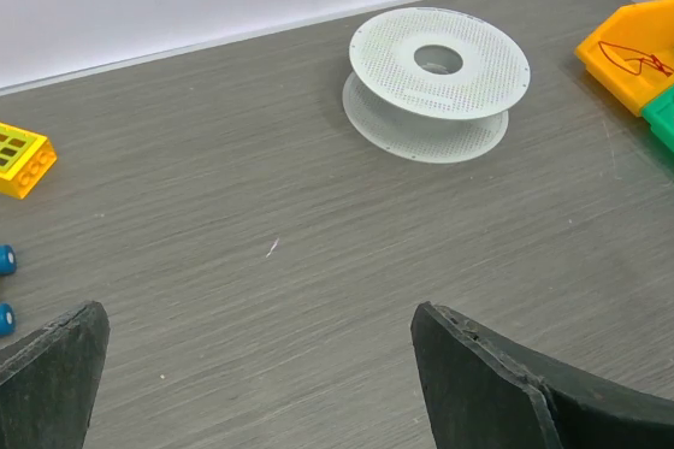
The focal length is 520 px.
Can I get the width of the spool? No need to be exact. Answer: 7 inches
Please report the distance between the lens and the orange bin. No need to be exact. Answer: 25 inches
